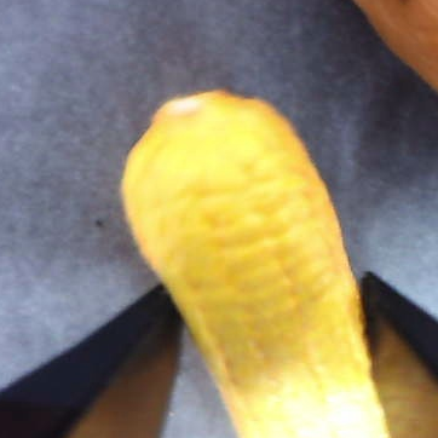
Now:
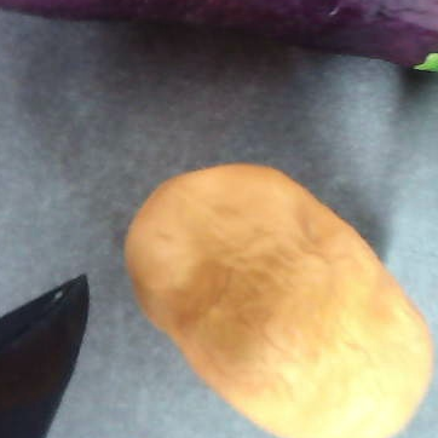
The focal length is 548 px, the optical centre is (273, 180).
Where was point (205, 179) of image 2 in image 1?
out of view
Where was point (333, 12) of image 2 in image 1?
out of view
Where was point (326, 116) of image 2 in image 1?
out of view
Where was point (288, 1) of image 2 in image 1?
out of view
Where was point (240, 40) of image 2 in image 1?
out of view
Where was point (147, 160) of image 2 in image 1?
out of view
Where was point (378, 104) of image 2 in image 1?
out of view
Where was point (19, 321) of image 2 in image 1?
on the gripper
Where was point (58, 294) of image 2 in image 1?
on the gripper
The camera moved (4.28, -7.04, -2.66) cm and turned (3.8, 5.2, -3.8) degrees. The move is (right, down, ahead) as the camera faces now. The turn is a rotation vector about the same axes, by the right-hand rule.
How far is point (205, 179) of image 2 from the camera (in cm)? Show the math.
In image 1: out of view, so can't triangulate
Depth by eye ≈ 13.6 cm
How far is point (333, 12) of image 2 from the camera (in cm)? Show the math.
In image 1: out of view, so can't triangulate
Depth by eye ≈ 15.6 cm
